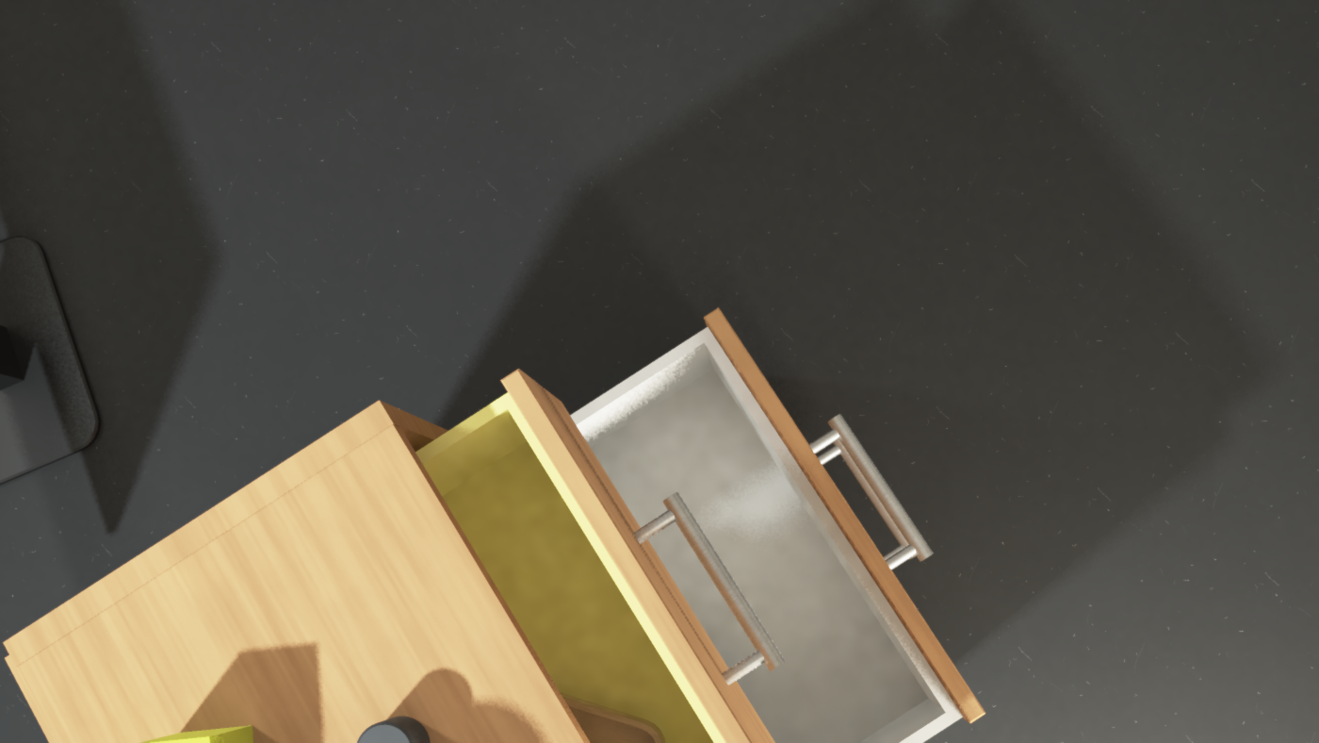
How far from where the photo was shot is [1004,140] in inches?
51.35

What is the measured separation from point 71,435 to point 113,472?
0.173 feet

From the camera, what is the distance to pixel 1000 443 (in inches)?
49.82

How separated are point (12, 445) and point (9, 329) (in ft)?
0.363

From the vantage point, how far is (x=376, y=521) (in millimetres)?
772

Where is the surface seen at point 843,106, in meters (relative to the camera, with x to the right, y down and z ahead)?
(0.170, -0.245, 1.323)

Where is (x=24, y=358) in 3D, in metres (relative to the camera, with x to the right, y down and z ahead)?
(-0.598, -0.012, 1.350)

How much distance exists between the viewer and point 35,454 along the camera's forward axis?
1.335 metres

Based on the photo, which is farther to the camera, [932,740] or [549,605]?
[932,740]

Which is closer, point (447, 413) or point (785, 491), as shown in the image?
point (785, 491)

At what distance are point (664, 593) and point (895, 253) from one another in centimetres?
58.7

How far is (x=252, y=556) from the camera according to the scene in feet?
2.545

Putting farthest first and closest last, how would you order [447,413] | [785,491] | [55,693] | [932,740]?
1. [447,413]
2. [932,740]
3. [785,491]
4. [55,693]

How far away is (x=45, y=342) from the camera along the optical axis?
1.350 metres

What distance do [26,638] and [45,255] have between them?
0.689 meters

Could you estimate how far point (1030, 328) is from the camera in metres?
1.278

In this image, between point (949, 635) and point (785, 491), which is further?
point (949, 635)

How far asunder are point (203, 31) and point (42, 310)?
309 millimetres

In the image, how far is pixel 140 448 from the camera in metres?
1.337

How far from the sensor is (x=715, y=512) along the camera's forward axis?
1.092m

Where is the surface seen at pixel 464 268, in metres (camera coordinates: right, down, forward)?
(-0.181, -0.096, 1.334)

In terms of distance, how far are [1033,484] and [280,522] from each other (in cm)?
71.9

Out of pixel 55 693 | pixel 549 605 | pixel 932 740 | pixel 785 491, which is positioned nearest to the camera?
pixel 55 693
